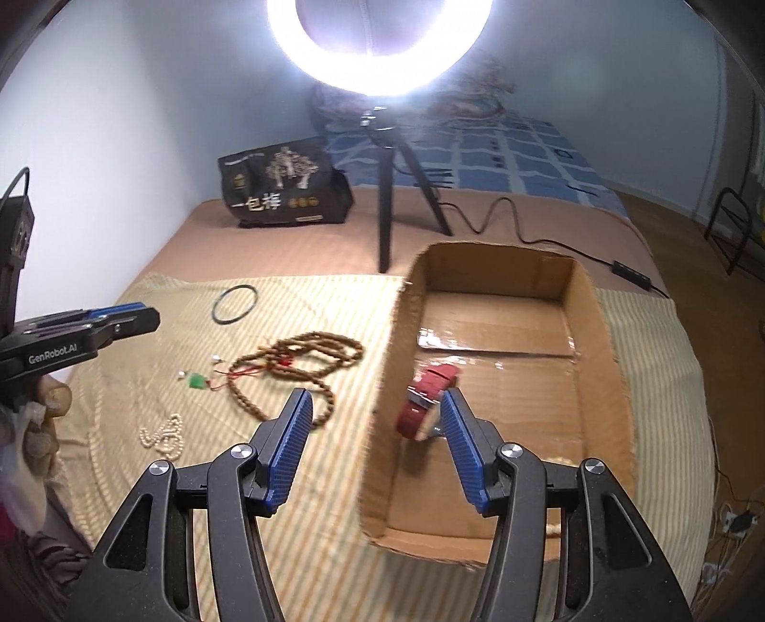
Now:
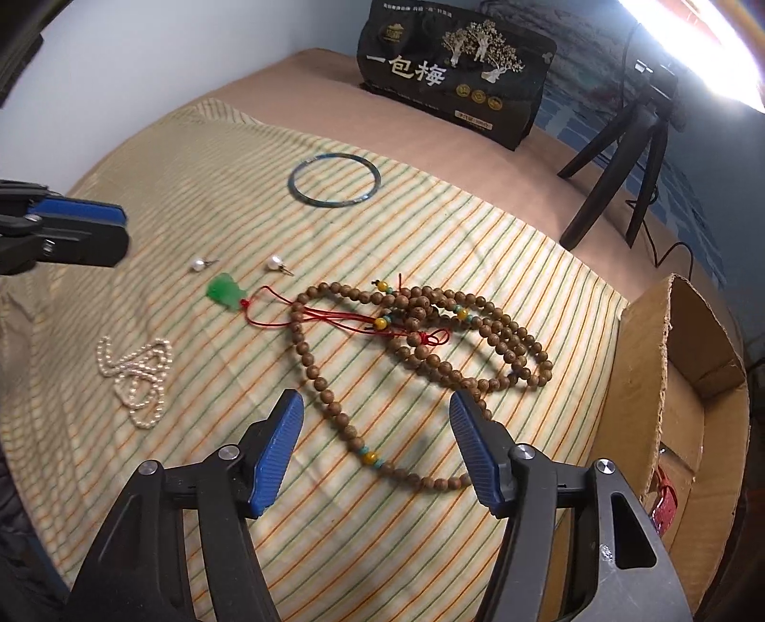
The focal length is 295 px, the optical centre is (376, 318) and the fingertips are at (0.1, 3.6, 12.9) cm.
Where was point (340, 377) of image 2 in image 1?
[255, 396]
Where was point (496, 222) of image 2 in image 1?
[322, 285]
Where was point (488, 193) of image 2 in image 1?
[321, 267]
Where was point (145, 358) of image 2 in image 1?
[168, 426]
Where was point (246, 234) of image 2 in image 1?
[200, 351]
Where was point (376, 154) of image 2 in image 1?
[253, 278]
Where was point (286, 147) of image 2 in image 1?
[205, 295]
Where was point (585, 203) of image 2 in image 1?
[380, 232]
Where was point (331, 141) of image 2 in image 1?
[227, 280]
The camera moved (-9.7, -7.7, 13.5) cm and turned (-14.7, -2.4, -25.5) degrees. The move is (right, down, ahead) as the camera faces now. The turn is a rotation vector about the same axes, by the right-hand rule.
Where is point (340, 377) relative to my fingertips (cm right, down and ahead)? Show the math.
Match in image 1: (255, 396)
Lens distortion: small
Corrected for the turn = (255, 396) rotated by (14.7, 2.4, 25.5) degrees = (265, 266)
Shift in y = 266 − 377 = -111 px
Pixels from centre = 266 − 318 = -52 px
Depth = (focal length × move down − pixels from centre × move ahead) ÷ shift = (295 × (-7.7) − (-52) × 13.5) ÷ (-111) = (-2271.5 − (-702)) ÷ (-111) = -1569.5 ÷ (-111) = 14.1 cm
Right of the camera = (x − centre x) × depth ÷ focal length = (340 − 376) × 14.1 ÷ 295 = -1.7 cm
Down from the camera = (y − centre y) × depth ÷ focal length = (377 − 318) × 14.1 ÷ 295 = 2.8 cm
Offset = (right, down, depth) − fingertips = (-1.7, 2.8, 14.1) − (0.1, 3.6, 12.9) = (-1.8, -0.8, 1.2) cm
Is that point where the fingertips would close? maybe
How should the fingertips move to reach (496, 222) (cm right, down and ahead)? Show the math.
Match in image 1: (322, 285)
Lens distortion: too large to triangulate
Depth ≈ 19.9 cm
Right of the camera ≈ 9.0 cm
Down from the camera ≈ -7.2 cm
Offset = (right, down, depth) − fingertips = (9.0, -7.2, 19.9) − (0.1, 3.6, 12.9) = (8.9, -10.8, 7.0) cm
Is that point where the fingertips would close? no
